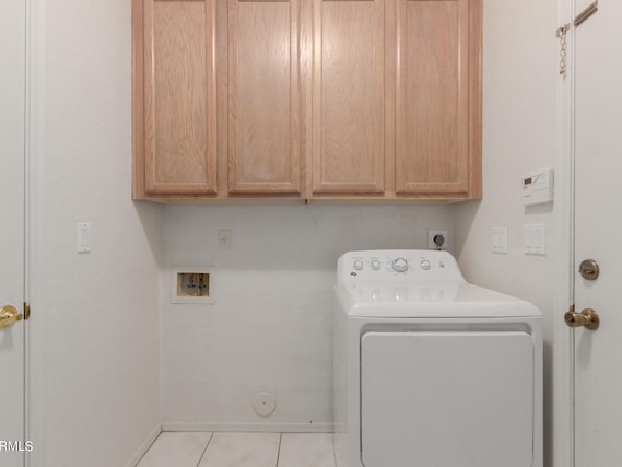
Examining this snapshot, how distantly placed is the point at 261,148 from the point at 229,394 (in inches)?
54.5

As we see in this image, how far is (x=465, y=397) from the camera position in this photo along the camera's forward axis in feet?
3.40

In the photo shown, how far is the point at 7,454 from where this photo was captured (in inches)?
36.7

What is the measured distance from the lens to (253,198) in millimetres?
1608

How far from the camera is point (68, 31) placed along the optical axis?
45.1 inches

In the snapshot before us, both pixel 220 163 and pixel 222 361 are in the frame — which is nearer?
pixel 220 163

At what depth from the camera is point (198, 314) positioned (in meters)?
1.88

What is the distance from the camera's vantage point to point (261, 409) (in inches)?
73.1

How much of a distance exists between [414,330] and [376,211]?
0.95 meters

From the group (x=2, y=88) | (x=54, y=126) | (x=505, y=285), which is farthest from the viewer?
(x=505, y=285)

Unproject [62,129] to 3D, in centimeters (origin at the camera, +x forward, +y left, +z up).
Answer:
(112, 86, 36)

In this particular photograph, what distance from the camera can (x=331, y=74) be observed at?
1563 millimetres

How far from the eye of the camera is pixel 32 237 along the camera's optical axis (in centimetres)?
101

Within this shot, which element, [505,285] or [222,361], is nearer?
[505,285]

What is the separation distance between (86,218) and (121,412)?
0.90m

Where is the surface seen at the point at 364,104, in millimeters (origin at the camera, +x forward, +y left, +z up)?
(1571, -256, 617)

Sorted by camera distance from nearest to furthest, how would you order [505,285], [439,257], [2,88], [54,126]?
[2,88] < [54,126] < [505,285] < [439,257]

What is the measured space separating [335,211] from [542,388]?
121 cm

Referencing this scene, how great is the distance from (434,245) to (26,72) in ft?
6.26

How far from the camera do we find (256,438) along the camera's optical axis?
1.79 m

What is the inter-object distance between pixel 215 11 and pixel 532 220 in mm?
1647

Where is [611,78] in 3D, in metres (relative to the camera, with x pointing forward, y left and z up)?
(0.91, -0.82, 0.43)

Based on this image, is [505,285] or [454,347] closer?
[454,347]
